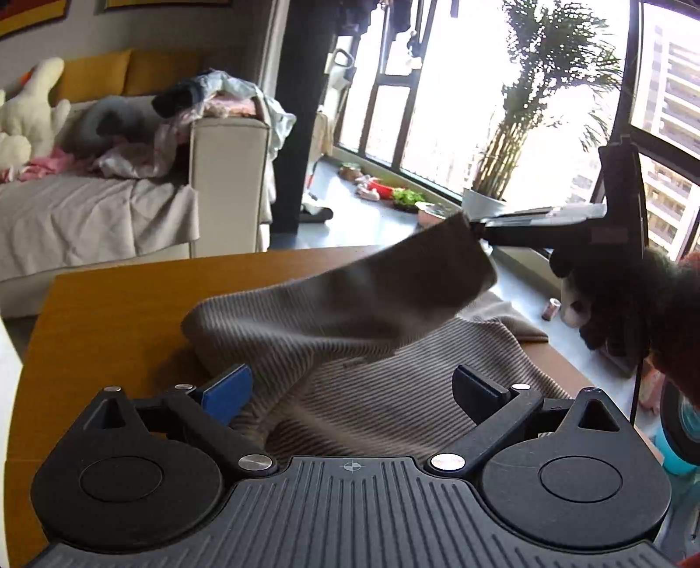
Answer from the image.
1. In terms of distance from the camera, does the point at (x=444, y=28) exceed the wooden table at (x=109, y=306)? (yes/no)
yes
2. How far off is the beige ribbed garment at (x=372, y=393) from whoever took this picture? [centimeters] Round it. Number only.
26
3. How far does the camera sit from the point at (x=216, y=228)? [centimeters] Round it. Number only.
96
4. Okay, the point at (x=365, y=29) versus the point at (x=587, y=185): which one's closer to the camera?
point at (x=587, y=185)
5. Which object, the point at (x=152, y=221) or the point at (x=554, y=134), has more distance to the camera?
point at (x=554, y=134)
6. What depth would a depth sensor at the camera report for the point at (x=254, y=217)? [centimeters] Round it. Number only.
102
